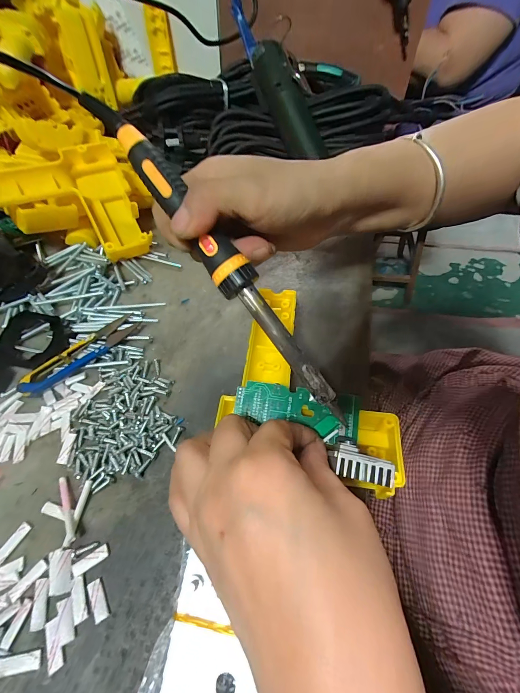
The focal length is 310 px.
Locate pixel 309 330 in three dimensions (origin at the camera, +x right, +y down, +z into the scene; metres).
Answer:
(0.044, -0.014, 0.274)

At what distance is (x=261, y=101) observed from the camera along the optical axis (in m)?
0.379

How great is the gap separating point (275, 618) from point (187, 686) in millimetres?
76

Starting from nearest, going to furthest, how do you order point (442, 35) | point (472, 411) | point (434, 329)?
1. point (472, 411)
2. point (442, 35)
3. point (434, 329)

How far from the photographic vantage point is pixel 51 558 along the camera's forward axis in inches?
7.06

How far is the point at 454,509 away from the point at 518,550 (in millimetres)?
47

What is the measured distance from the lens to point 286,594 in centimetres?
10.1

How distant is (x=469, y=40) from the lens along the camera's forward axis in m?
0.661

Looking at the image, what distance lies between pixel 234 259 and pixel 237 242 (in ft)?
0.080

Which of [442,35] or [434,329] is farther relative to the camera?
[434,329]

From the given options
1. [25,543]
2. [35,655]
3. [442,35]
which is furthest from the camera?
[442,35]

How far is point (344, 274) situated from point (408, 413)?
198 millimetres

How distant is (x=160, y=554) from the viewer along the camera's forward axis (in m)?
0.182

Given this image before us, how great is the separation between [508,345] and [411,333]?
15.00 inches

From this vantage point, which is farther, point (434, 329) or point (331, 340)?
point (434, 329)

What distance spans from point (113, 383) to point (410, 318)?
133.0 cm

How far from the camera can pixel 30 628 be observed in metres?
0.161

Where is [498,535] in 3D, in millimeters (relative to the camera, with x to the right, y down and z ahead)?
(185, 147, 239)

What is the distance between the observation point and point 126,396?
0.236m

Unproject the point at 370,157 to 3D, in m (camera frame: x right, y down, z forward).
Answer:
(0.073, -0.124, 0.202)

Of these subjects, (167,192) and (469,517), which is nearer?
(167,192)

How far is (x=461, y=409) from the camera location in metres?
0.331

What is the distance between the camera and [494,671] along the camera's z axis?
8.73 inches
